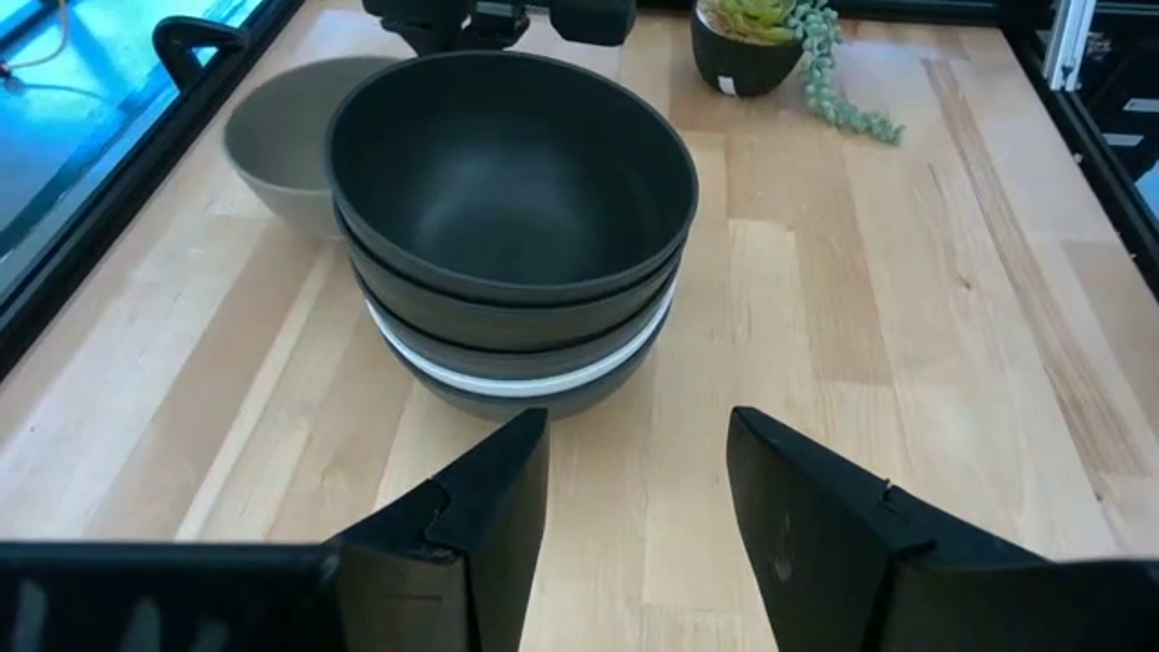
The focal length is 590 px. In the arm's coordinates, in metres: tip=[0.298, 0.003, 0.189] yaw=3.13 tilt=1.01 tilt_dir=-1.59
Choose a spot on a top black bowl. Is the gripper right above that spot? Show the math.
Top black bowl: pixel (513, 172)
Where the gripper would land: (601, 642)
Offset right in the picture ≈ -0.045 m
Offset up in the picture ≈ 0.197 m
Picture right, in the arm's axes = (cos(yaw), sin(yaw)) = (cos(3.13), sin(3.13)) = (-1.000, 0.012)
Picture up, in the arm's axes = (-sin(yaw), cos(yaw)) = (-0.012, -1.000)
Move = offset right * picture right + offset up * picture up = -0.045 * (-1.000, 0.012) + 0.197 * (-0.012, -1.000) = (0.043, -0.198) m
New position = tip + move = (0.298, 0.003) + (0.043, -0.198) = (0.341, -0.195) m
Distance to move = sqrt(0.043^2 + (-0.198)^2) = 0.203 m
Lined up (within 0.02 m)? 0.203 >= 0.02, so no
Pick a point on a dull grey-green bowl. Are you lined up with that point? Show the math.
Dull grey-green bowl: pixel (279, 120)
Where the gripper would land: (601, 642)
Offset right in the picture ≈ -0.212 m
Offset up in the picture ≈ 0.299 m
Picture right, in the arm's axes = (cos(yaw), sin(yaw)) = (cos(3.13), sin(3.13)) = (-1.000, 0.012)
Picture up, in the arm's axes = (-sin(yaw), cos(yaw)) = (-0.012, -1.000)
Move = offset right * picture right + offset up * picture up = -0.212 * (-1.000, 0.012) + 0.299 * (-0.012, -1.000) = (0.208, -0.302) m
New position = tip + move = (0.298, 0.003) + (0.208, -0.302) = (0.506, -0.299) m
Distance to move = sqrt(0.208^2 + (-0.302)^2) = 0.367 m
Lined up (within 0.02 m)? 0.367 >= 0.02, so no
